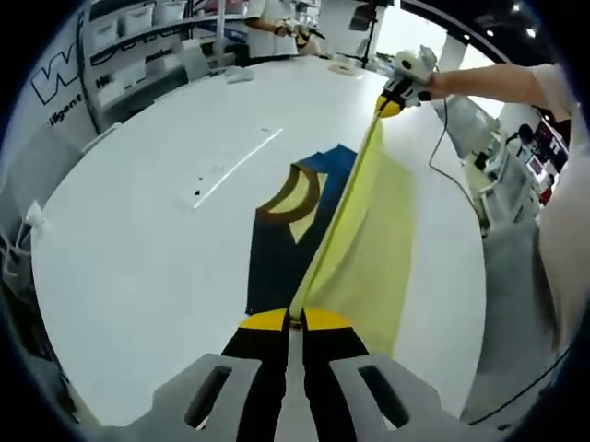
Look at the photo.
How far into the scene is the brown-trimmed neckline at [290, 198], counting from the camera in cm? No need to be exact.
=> 30cm or so.
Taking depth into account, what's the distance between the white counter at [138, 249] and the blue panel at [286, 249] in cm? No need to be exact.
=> I get 22cm.
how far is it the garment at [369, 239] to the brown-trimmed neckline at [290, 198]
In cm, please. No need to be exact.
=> approx 13cm
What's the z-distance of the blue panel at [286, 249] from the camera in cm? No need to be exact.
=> Its depth is about 25cm.
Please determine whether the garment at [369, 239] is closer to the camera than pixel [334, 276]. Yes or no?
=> no
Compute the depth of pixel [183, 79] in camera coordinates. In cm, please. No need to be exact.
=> It's about 122cm away.
